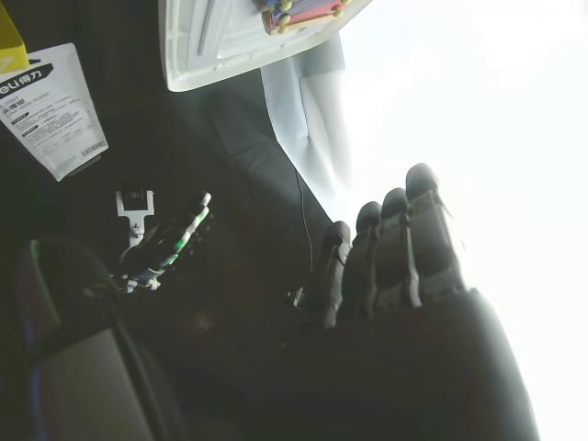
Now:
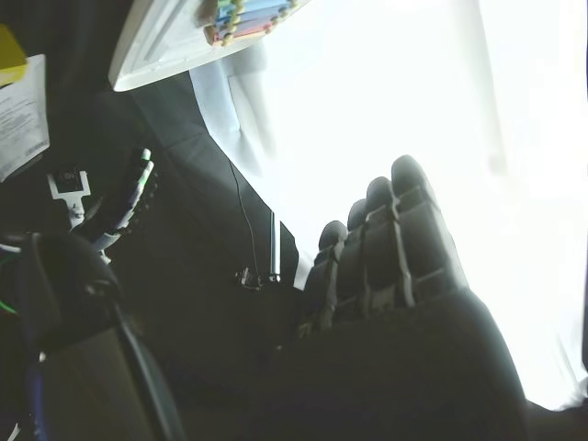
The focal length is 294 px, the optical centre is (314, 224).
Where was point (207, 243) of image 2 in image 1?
[264, 255]
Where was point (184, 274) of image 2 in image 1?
[238, 284]
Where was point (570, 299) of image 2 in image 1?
out of view
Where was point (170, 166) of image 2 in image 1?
[235, 174]
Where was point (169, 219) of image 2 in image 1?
[230, 226]
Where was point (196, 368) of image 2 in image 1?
[241, 384]
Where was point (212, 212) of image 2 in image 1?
[273, 223]
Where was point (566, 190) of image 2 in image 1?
out of view
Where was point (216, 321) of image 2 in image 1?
[266, 338]
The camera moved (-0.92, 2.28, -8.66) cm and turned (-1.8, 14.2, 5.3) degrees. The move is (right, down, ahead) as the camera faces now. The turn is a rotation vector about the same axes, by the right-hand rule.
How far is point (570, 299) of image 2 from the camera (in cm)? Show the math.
Match in image 1: out of view, so can't triangulate
Estimated depth: about 37.8 cm
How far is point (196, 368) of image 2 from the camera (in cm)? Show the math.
Match in image 1: (241, 384)
Lens distortion: small
Without the rotation = (241, 384) rotated by (1.8, -14.2, -5.3) degrees = (176, 396)
Disparity in y = 396 - 368 = 28 px
Pixels from centre = 396 - 224 = 172 px
Depth = (focal length * move down - pixels from centre * move ahead) / disparity = (294 * 2.28 - 172 * (-8.66)) / 28 = (670.32 - (-1489.52)) / 28 = 2159.84 / 28 = 77.1 cm
